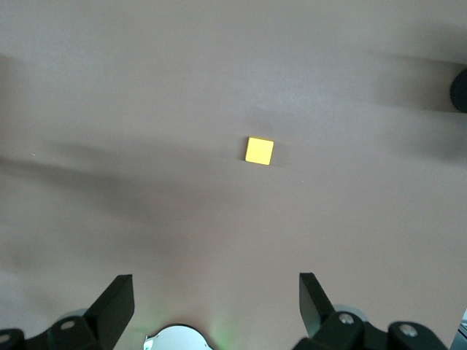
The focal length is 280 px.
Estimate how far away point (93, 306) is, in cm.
11.7
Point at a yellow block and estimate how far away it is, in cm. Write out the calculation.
Pixel: (259, 152)
Endpoints: (246, 148), (272, 153)
Size in pixels = √((272 − 246)² + (153 − 148)²) = 26 px
Physical size ≈ 5.5 cm
Distance = focal length × physical size ÷ size in pixels = 280 × 5.5 ÷ 26 = 59.2 cm
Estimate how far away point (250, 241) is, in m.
0.666
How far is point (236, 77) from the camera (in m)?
0.588
